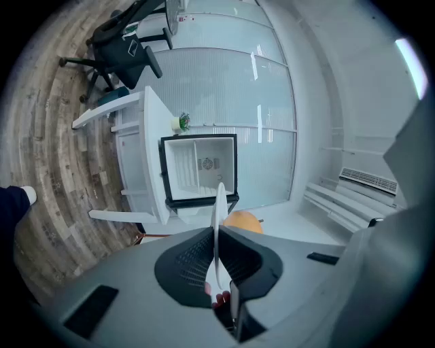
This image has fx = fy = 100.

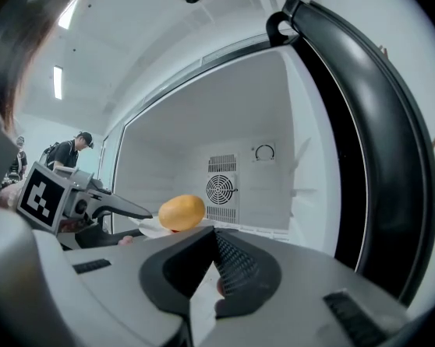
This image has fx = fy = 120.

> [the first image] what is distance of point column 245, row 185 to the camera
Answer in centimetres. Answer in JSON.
{"value_cm": 123.7}
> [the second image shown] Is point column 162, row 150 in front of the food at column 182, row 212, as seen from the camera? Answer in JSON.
{"value": false}
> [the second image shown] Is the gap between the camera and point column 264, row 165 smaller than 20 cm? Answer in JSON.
{"value": false}
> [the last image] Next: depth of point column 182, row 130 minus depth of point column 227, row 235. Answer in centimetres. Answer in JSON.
{"value_cm": 17.3}
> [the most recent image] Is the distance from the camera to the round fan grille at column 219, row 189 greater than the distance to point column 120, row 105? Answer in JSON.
{"value": false}
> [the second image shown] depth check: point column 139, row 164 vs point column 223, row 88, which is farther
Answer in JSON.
{"value": "point column 139, row 164"}
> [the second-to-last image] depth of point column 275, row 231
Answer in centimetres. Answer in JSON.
{"value_cm": 116.4}
